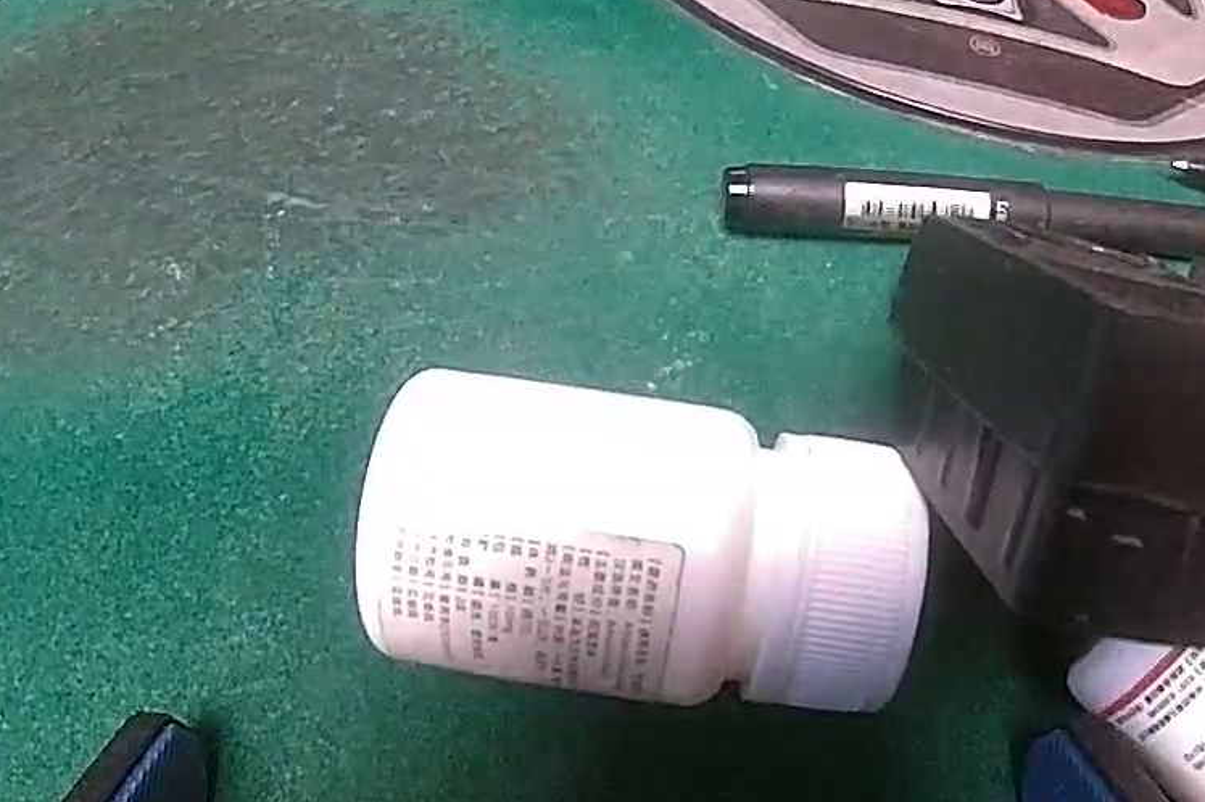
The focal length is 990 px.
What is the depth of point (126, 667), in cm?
12.0
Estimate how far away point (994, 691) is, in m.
0.118
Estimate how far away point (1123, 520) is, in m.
0.072
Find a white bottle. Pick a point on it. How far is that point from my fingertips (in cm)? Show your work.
Where the fingertips would meet: at (611, 692), depth ≈ 13.1 cm
White bottle: at (543, 533), depth ≈ 9.6 cm
Forward = object depth - fingertip depth = 9.6 - 13.1 = -3.5 cm
Right of the fingertips ≈ -0.7 cm
Down from the fingertips ≈ -2.5 cm
Distance = sqrt(forward^2 + right^2 + down^2) = sqrt((-3.5)^2 + (-0.7)^2 + (-2.5)^2) = 4.4 cm
